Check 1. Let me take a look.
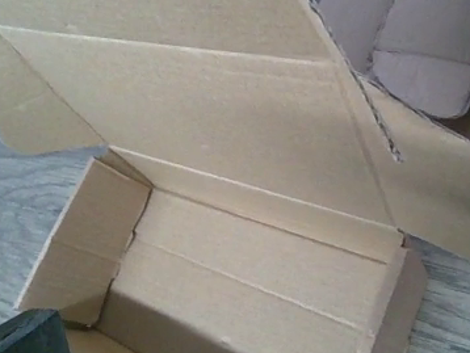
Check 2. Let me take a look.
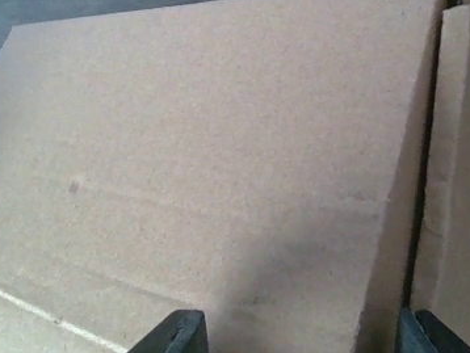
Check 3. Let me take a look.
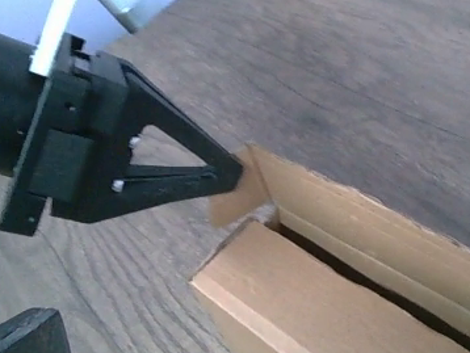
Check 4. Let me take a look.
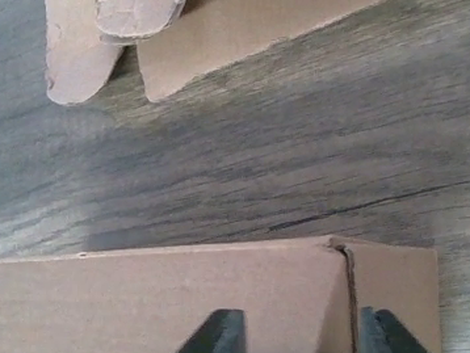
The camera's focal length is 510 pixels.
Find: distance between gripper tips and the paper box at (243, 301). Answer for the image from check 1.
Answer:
7.1 inches
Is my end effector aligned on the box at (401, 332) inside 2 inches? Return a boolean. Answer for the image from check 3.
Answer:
false
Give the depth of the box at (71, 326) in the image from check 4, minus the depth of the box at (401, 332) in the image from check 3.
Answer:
-3.8 inches
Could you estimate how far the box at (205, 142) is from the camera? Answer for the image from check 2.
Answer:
4.7 inches
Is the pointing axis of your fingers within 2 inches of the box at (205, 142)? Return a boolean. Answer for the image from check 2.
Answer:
true
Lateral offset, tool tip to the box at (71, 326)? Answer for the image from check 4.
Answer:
2.2 inches to the left
